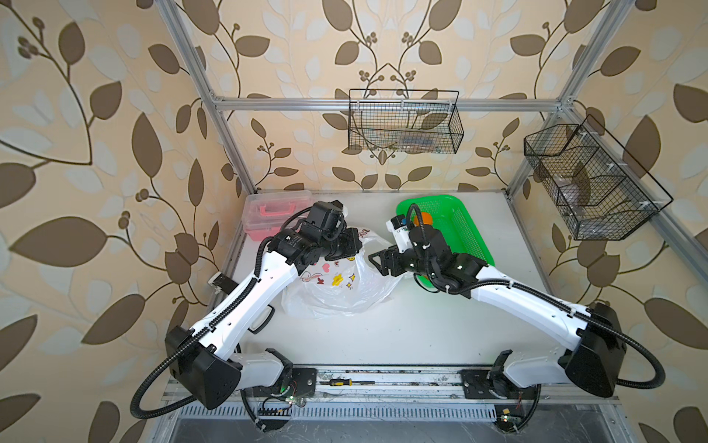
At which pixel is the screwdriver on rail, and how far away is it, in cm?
(335, 382), 74.5 cm
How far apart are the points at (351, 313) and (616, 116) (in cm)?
92.5
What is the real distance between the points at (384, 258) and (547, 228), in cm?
72.2
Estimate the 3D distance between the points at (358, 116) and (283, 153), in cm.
36.2
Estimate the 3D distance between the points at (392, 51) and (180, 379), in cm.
94.3
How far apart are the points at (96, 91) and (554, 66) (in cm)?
120.9
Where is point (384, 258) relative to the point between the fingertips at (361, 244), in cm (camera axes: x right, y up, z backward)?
5.7, -2.5, 8.3
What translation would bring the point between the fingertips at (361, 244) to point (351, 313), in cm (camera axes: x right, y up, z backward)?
-3.0, -20.0, -2.7
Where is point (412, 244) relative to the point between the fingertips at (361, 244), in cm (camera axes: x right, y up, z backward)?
10.9, 1.7, 17.7
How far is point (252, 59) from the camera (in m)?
0.861
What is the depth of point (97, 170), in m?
0.558
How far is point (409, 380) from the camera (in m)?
0.762
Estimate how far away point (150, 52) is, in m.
0.699
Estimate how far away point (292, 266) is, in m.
0.489
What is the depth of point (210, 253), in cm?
95.6
